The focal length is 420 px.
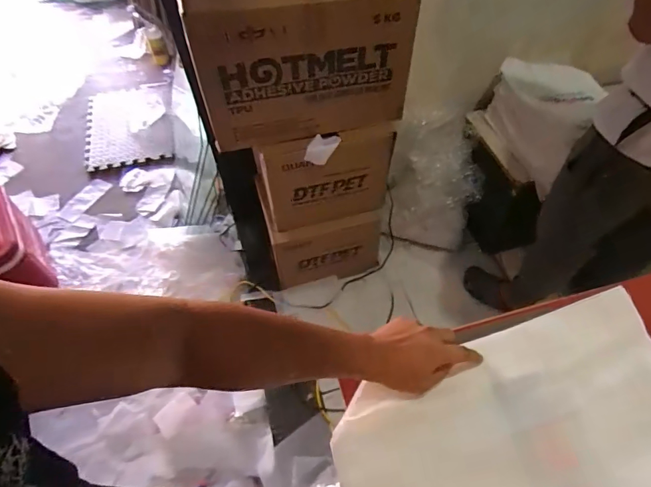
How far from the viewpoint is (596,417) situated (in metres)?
0.52

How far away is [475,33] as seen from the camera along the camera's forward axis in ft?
5.06

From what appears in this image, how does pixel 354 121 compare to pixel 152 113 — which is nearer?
pixel 354 121

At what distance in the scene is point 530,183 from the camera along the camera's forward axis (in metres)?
1.43

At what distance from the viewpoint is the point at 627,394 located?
1.732 feet

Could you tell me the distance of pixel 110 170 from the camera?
2.08 m

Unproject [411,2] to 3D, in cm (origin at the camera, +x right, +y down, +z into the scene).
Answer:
(20.0, -55.5, 94.0)

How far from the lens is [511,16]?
1489 mm

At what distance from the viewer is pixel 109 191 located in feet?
6.67

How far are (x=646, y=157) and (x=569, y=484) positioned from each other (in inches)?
29.01

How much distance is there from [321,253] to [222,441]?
0.68m

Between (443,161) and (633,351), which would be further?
(443,161)

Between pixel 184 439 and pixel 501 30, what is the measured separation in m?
1.81

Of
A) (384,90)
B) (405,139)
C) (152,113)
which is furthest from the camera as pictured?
(152,113)

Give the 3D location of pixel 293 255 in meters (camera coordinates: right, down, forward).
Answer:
(-0.104, 0.038, 1.493)

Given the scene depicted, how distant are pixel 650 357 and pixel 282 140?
95.2 cm

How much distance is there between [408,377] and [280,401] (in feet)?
3.31

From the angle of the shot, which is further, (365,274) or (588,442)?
(365,274)

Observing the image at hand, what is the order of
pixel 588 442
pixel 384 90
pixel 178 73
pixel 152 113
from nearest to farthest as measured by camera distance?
pixel 588 442
pixel 384 90
pixel 152 113
pixel 178 73

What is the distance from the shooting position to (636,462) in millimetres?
486

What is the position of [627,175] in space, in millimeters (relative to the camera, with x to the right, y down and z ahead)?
(723, -163, 945)

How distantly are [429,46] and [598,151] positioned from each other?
813mm

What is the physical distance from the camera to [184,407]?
144.5cm
